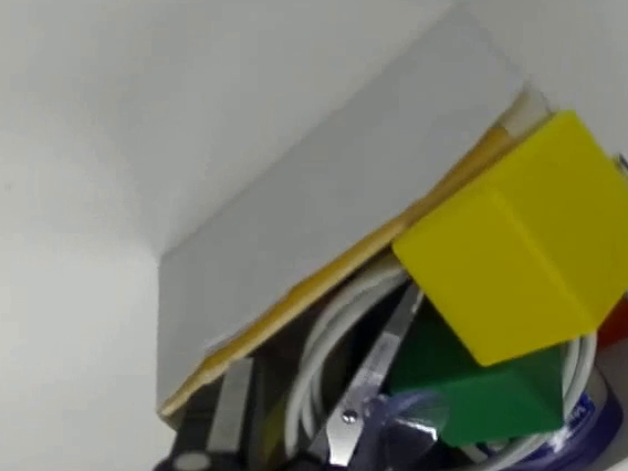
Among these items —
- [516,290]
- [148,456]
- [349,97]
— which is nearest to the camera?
[516,290]

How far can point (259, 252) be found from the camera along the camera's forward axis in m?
0.29

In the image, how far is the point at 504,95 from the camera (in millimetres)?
238

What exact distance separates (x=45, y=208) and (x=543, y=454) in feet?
0.80

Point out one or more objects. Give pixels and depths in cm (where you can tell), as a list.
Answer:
- green block [489,396]: 27.2 cm
- yellow block [527,240]: 20.1 cm
- box [328,201]: 28.2 cm
- coiled white cable [312,374]

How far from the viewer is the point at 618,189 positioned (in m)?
0.22

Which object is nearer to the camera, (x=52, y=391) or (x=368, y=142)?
(x=368, y=142)

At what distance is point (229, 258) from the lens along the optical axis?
308mm

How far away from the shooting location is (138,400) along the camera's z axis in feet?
1.32

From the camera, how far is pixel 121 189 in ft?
1.10

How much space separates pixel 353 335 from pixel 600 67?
165mm

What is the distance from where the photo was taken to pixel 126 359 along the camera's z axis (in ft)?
1.26

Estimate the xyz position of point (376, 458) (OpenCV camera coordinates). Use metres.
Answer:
(0.025, 0.090, 0.299)

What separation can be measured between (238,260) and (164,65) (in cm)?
8.3

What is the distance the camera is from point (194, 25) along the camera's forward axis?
0.30m

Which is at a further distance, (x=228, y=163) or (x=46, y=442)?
(x=46, y=442)

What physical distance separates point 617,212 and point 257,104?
0.16 meters

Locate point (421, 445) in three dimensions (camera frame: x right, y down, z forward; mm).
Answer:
(42, 82, 291)
